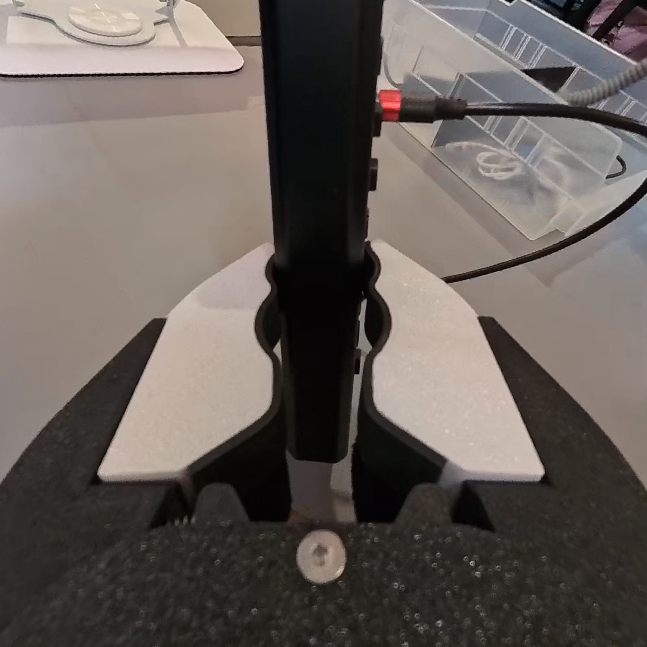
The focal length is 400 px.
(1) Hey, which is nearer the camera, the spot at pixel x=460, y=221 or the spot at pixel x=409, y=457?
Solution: spot at pixel x=409, y=457
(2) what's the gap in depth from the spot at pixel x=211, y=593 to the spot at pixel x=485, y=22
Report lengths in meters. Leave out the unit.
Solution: 0.403
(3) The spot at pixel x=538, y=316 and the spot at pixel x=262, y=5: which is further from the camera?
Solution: spot at pixel x=538, y=316
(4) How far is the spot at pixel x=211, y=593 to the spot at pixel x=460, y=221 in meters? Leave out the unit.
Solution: 0.324
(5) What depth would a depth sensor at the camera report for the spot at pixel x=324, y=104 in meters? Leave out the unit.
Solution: 0.078
